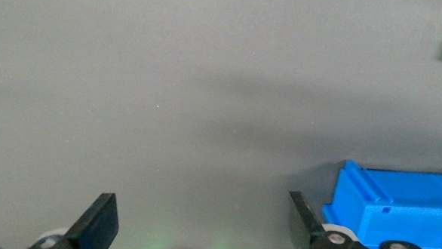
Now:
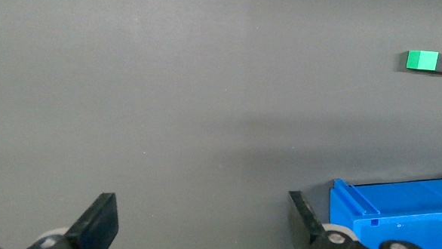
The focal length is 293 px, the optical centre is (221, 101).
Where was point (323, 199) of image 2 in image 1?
[331, 177]
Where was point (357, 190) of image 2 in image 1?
[370, 174]
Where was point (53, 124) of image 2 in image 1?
[65, 63]
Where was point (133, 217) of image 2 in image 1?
[138, 169]
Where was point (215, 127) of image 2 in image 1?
[236, 90]
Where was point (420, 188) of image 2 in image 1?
[431, 181]
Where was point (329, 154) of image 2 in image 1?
[347, 134]
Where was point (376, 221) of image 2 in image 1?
[388, 209]
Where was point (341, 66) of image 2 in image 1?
[380, 46]
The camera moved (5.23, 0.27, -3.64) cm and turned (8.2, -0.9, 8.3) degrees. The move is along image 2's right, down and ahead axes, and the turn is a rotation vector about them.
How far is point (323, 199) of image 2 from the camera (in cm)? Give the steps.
Match in image 1: (331, 177)
Lens distortion: small
Corrected for the turn = (331, 177) rotated by (-8.2, 0.9, -8.3) degrees = (355, 206)
Disparity in x = 355 - 323 = 32 px
Pixels from centre = 355 - 221 = 134 px
Depth = (focal length * move right - pixels from centre * move ahead) / disparity = (293 * 5.23 - 134 * (-3.64)) / 32 = (1532.39 - (-487.76)) / 32 = 2020.15 / 32 = 63.1 cm
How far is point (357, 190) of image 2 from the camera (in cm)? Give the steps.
Match in image 1: (370, 174)
Lens distortion: small
Corrected for the turn = (370, 174) rotated by (-8.2, 0.9, -8.3) degrees = (395, 197)
Disparity in x = 395 - 357 = 38 px
Pixels from centre = 395 - 221 = 174 px
Depth = (focal length * move right - pixels from centre * move ahead) / disparity = (293 * 5.23 - 174 * (-3.64)) / 38 = (1532.39 - (-633.36)) / 38 = 2165.75 / 38 = 57.0 cm
